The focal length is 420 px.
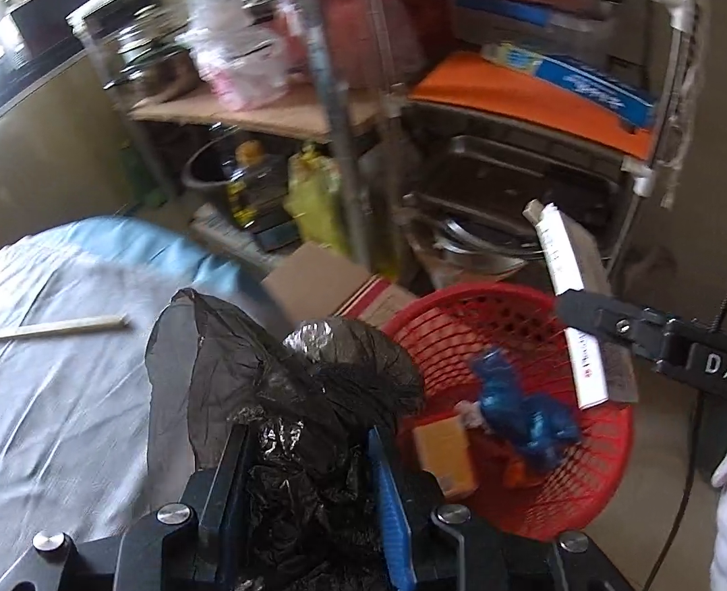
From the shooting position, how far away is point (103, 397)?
287mm

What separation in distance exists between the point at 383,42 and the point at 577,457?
47.7 cm

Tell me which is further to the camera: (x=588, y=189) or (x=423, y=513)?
(x=588, y=189)

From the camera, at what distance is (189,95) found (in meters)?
0.745

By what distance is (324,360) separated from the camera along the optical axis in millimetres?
138

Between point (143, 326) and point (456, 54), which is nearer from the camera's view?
point (143, 326)

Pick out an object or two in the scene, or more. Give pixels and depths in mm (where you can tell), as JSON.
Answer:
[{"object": "blue wrapper", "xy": [522, 414], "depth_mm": 352}, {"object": "orange carton", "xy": [444, 451], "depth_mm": 361}, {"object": "metal shelf rack", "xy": [508, 137], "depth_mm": 660}, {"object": "wooden stick", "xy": [23, 333], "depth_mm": 346}, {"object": "cardboard box", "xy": [340, 286], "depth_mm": 572}, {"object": "red mesh basket", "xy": [596, 475]}]

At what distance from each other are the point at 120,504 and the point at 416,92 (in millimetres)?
509

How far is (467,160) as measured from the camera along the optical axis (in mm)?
656

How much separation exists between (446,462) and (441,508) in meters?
0.303

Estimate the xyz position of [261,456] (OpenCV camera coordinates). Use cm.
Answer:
(-2.8, 4.6, 10.9)

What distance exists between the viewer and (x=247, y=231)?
900 mm

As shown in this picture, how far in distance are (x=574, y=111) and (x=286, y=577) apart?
50.0 cm

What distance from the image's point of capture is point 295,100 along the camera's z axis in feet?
1.971

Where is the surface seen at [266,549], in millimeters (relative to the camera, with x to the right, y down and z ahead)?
(-24, 68, 94)

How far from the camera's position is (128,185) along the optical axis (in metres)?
1.416

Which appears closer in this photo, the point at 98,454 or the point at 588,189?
the point at 98,454

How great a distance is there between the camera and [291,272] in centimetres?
58.9
